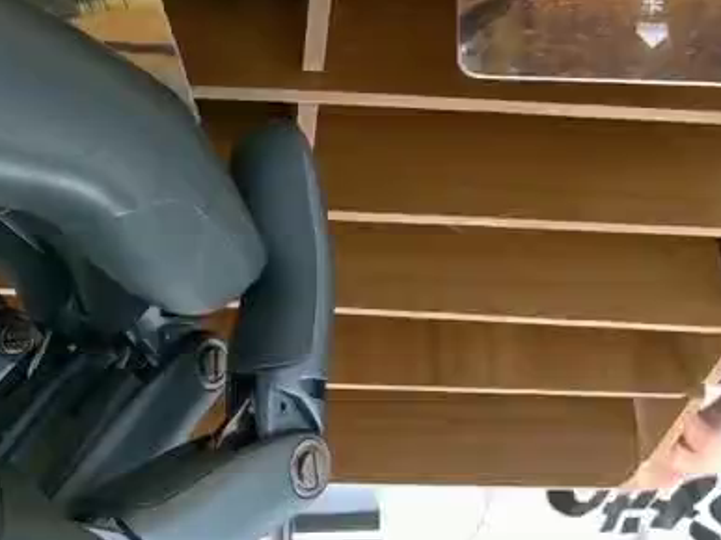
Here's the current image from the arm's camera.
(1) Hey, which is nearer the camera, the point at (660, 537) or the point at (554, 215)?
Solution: The point at (554, 215).
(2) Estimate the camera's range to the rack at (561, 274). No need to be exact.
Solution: 21 centimeters.
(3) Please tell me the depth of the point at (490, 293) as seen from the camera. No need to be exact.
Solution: 21 centimeters.
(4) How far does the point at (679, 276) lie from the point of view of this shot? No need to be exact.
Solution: 21 centimeters.
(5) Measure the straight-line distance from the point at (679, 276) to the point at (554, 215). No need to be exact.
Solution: 4 centimeters.
